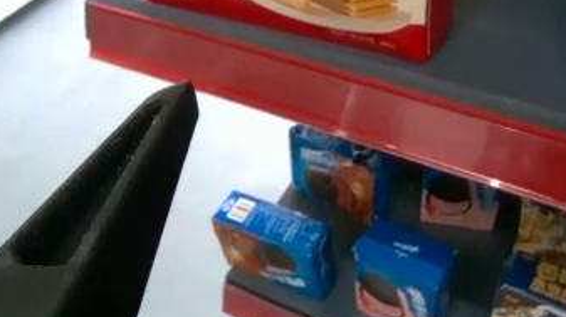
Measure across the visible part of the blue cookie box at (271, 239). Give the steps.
Actual size ≈ 14.8 cm
Endpoints: (216, 216), (333, 266)
Size in the image = sqrt((333 - 216)^2 + (266 - 216)^2) = 127 px
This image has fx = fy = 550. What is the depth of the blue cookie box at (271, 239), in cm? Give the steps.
Depth = focal length * actual size / size in the image = 550 * 14.8 / 127 = 64.1 cm
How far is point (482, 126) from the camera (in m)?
0.303
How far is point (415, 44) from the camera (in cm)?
31.7
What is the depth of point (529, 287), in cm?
49.8
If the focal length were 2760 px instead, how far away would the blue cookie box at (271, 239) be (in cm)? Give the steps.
Depth = focal length * actual size / size in the image = 2760 * 14.8 / 127 = 321.6 cm
